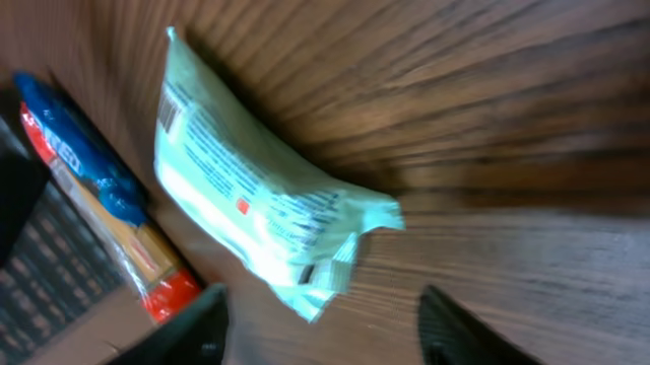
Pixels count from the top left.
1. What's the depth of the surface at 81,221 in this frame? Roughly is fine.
47 cm
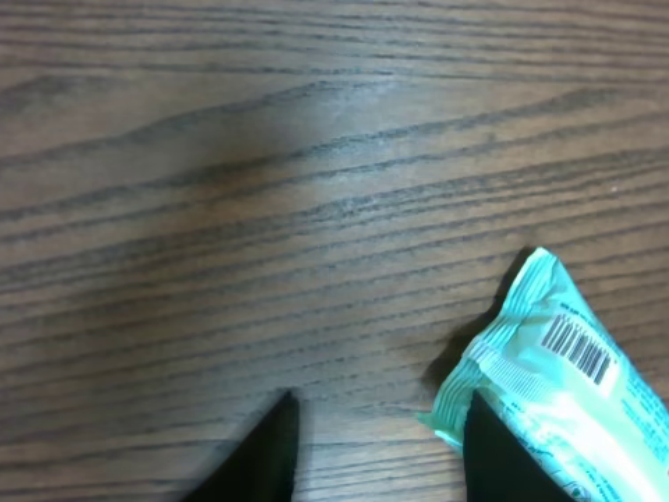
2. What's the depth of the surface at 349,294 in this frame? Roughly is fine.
17 cm
